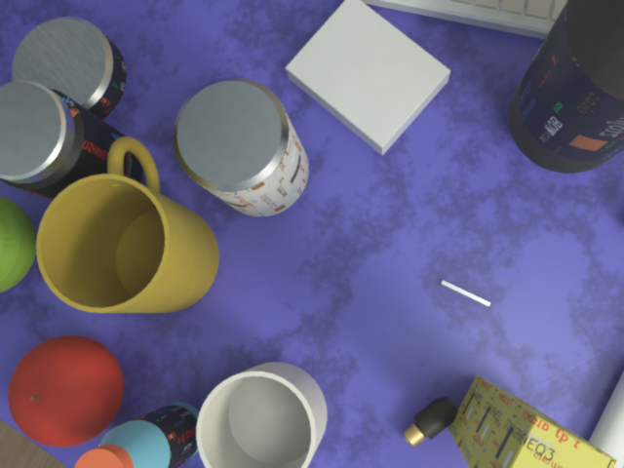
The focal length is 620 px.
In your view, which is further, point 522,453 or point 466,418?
point 466,418

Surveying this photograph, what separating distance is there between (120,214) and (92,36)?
0.14 metres

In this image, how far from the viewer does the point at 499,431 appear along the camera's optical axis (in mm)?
319

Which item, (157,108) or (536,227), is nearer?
(536,227)

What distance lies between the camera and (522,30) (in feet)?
1.56

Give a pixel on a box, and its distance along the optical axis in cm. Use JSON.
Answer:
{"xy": [517, 434], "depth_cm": 28.8}

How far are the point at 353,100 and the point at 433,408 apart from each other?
0.23m

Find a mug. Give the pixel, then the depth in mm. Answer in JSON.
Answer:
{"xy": [125, 243], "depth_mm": 496}

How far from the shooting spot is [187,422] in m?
0.44

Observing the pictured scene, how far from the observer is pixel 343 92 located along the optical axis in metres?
0.47

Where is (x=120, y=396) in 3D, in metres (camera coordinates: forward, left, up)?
(0.451, 0.139, -0.117)

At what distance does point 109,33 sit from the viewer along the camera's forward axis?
0.52m

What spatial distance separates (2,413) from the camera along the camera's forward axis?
494 millimetres

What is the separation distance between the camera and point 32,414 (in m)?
0.42

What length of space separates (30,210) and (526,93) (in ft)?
1.29

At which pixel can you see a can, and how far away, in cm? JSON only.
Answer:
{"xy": [73, 63], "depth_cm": 48.6}

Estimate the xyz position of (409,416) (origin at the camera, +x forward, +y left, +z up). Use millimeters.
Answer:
(458, -71, -134)

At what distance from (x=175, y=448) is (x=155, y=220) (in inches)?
7.02

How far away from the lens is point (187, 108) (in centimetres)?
39.1

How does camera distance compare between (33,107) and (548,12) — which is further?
(548,12)
